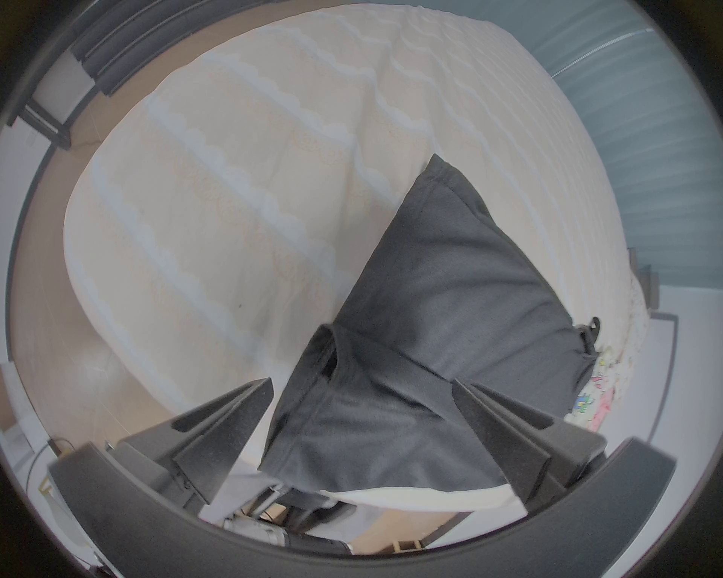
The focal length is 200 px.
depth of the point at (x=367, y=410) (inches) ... 5.2
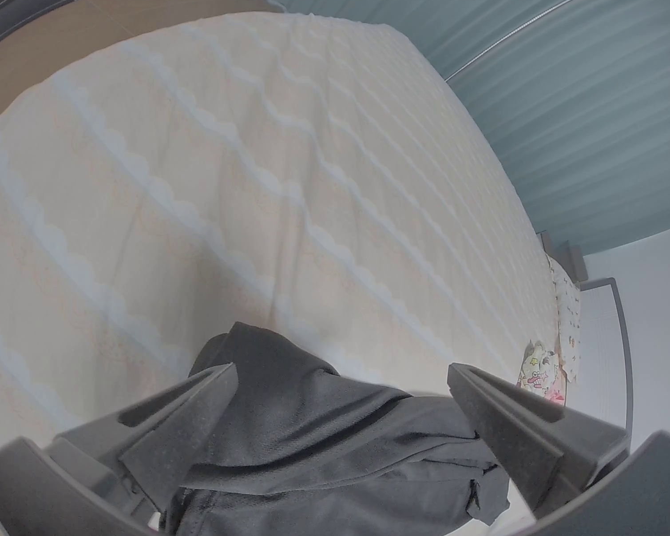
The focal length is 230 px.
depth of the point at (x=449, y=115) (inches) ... 23.2
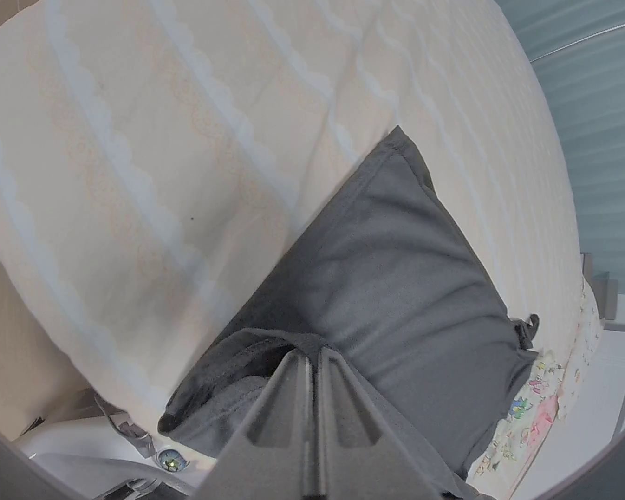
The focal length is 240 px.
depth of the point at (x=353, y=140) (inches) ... 7.3
